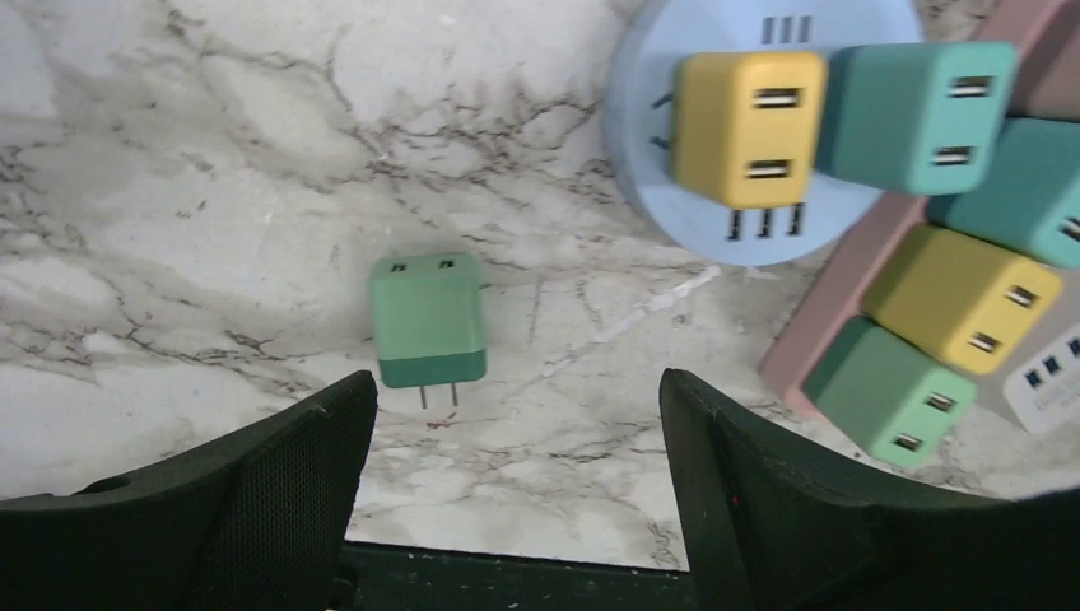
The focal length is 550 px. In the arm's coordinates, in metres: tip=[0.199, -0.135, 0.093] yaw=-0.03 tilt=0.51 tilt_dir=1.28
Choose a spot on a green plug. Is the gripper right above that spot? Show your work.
Green plug: at (422, 287)
Spot straight below the gripper: (496, 279)
Gap right in the picture ≈ -0.028 m
Gap up in the picture ≈ 0.007 m
Picture right, in the arm's axes = (cos(yaw), sin(yaw)) = (cos(-0.03), sin(-0.03)) = (1.000, -0.030)
Picture up, in the arm's axes = (-sin(yaw), cos(yaw)) = (0.030, 1.000)
Move = gap right × picture right + gap up × picture up = -0.028 × (1.000, -0.030) + 0.007 × (0.030, 1.000) = (-0.028, 0.008) m
Target = tip + move = (0.199, -0.135) + (-0.028, 0.008) = (0.171, -0.127) m
Length of the move = √((-0.028)² + 0.008²) = 0.029 m
Lined up (within 0.02 m)? 0.029 ≥ 0.02, so no
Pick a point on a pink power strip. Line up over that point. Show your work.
Pink power strip: at (808, 344)
Spot straight below the gripper: (496, 279)
Gap right in the picture ≈ 0.131 m
Gap up in the picture ≈ -0.028 m
Picture right, in the arm's axes = (cos(yaw), sin(yaw)) = (cos(-0.03), sin(-0.03)) = (1.000, -0.030)
Picture up, in the arm's axes = (-sin(yaw), cos(yaw)) = (0.030, 1.000)
Move = gap right × picture right + gap up × picture up = 0.131 × (1.000, -0.030) + (-0.028) × (0.030, 1.000) = (0.130, -0.032) m
Target = tip + move = (0.199, -0.135) + (0.130, -0.032) = (0.329, -0.167) m
Length of the move = √(0.130² + (-0.032)²) = 0.134 m
Lined up before moving (within 0.02 m)? 0.134 ≥ 0.02, so no
